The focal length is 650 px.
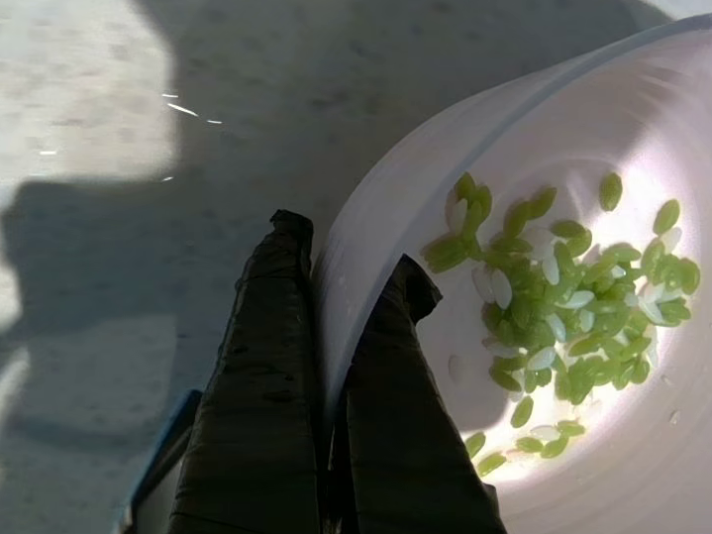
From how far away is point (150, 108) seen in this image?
0.141 m

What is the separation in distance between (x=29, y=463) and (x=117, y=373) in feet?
0.111

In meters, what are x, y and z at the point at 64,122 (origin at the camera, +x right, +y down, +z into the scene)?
(-0.064, -0.032, 0.136)

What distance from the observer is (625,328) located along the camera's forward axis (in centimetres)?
17.3

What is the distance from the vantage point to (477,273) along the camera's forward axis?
0.160m

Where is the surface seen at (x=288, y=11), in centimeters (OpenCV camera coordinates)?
(-1.6, -5.7, 14.6)

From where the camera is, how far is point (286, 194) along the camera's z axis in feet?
0.514

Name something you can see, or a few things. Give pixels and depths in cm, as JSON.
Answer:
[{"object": "bowl", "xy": [706, 328], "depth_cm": 17.8}]

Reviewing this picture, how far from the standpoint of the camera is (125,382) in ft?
0.510

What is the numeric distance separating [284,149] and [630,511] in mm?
131

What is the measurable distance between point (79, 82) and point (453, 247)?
0.305 feet

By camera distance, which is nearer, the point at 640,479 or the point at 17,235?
the point at 17,235

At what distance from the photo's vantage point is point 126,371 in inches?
6.09

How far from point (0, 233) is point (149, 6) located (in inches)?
2.39

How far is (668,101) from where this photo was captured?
0.492ft

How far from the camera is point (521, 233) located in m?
0.160

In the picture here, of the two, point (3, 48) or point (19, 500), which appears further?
point (19, 500)
